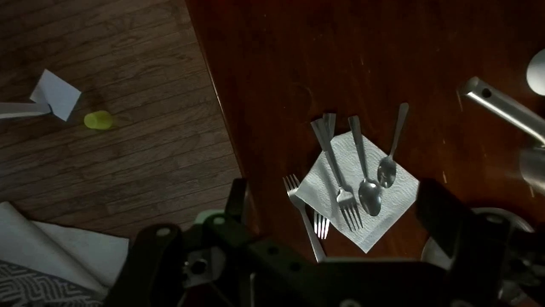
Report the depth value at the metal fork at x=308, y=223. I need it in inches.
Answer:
20.1
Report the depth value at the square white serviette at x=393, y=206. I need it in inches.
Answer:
19.7
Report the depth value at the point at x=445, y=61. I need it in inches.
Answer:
18.2
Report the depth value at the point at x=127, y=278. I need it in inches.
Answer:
3.4
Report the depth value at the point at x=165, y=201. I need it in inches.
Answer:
54.2
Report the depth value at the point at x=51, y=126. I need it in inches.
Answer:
52.2
